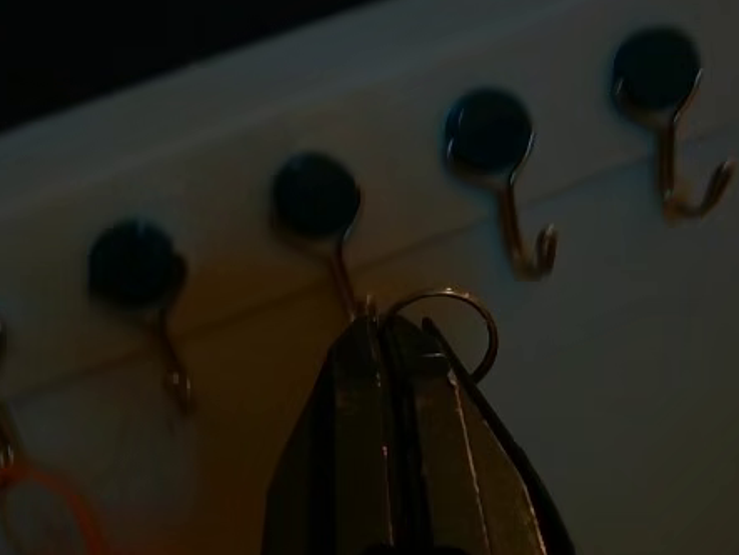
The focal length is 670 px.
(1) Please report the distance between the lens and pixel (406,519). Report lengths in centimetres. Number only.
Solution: 7.2
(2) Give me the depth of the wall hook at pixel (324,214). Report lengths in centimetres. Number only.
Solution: 14.3
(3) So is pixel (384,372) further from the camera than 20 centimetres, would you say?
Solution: no
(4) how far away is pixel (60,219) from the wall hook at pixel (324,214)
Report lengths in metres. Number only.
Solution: 0.055
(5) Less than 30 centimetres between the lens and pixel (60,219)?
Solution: yes
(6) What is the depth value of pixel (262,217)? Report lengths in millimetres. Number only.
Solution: 143
